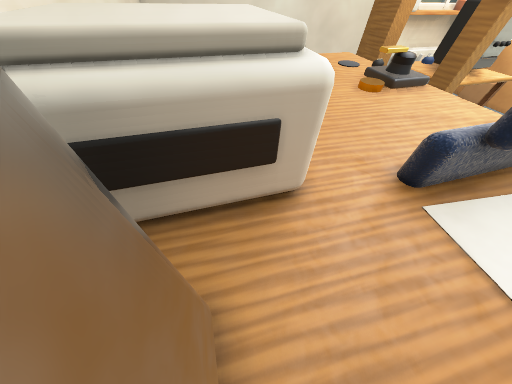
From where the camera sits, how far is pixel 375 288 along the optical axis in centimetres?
27.5

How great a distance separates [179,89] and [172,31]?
5.7 cm

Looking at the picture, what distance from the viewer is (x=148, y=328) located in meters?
0.076

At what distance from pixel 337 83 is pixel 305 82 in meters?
0.794

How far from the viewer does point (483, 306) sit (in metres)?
0.262

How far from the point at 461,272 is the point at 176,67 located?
0.496 meters

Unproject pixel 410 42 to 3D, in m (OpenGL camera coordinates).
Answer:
(2.272, 2.198, -2.704)

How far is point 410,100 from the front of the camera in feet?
2.424

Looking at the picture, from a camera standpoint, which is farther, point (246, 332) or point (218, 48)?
point (246, 332)

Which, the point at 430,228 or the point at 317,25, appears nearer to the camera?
the point at 430,228

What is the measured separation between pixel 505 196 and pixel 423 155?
0.220 m

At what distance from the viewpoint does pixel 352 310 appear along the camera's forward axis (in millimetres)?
255

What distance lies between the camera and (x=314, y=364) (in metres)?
0.218

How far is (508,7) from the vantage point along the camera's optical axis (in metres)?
0.926

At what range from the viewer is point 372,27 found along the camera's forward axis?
6.294 feet

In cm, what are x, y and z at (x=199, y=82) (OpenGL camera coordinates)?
(-6.1, 11.8, -19.7)

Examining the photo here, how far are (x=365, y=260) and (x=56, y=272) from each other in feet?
1.173

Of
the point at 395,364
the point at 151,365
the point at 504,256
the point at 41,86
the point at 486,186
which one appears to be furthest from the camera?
the point at 486,186

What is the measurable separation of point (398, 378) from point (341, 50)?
10.913 ft

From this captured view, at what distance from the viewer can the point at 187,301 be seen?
139 millimetres

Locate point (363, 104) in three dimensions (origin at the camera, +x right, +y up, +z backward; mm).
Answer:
(412, 336, -705)

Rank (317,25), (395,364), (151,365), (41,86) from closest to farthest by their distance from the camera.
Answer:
(151,365) < (41,86) < (395,364) < (317,25)

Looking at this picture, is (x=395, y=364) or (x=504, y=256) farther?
(x=504, y=256)
